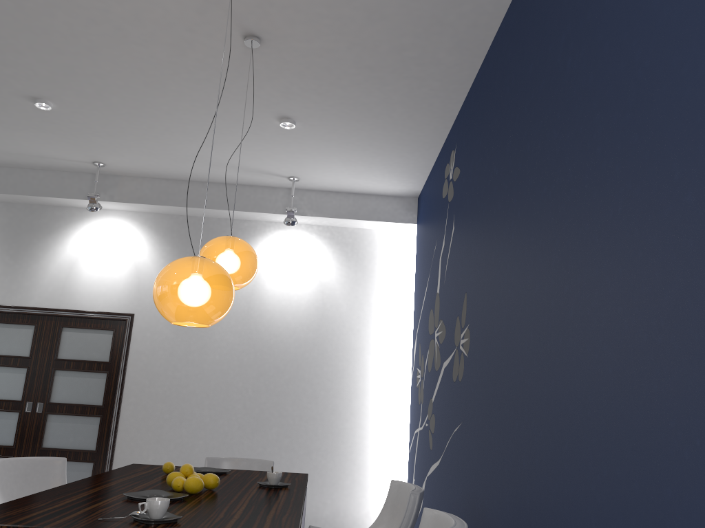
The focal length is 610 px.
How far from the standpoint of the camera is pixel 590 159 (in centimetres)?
223

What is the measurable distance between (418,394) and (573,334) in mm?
3558

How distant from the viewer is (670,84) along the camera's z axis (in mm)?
1720

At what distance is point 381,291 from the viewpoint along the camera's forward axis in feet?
22.1

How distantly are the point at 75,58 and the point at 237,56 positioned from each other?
118 cm

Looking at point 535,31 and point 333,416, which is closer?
point 535,31

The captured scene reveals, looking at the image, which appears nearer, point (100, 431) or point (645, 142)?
point (645, 142)

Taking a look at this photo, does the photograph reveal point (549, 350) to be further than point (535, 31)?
No

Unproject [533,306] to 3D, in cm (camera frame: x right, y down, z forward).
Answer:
(81, 19, 272)

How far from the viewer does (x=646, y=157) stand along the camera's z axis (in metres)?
1.83

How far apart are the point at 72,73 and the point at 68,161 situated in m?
1.96

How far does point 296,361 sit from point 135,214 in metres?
2.44

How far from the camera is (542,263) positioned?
8.71 feet

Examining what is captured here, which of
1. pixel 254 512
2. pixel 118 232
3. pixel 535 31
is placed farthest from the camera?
pixel 118 232

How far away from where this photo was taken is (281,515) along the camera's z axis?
2387 millimetres

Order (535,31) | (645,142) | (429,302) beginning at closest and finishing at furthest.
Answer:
(645,142)
(535,31)
(429,302)

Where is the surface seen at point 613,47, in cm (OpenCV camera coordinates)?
(90, -75, 211)

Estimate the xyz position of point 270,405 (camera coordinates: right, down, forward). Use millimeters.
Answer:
(-862, 1490, 6398)

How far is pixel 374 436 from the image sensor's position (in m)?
6.38

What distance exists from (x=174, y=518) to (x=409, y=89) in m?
3.34

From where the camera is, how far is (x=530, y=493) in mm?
2600

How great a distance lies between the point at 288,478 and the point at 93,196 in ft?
12.7

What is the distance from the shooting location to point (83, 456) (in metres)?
6.20
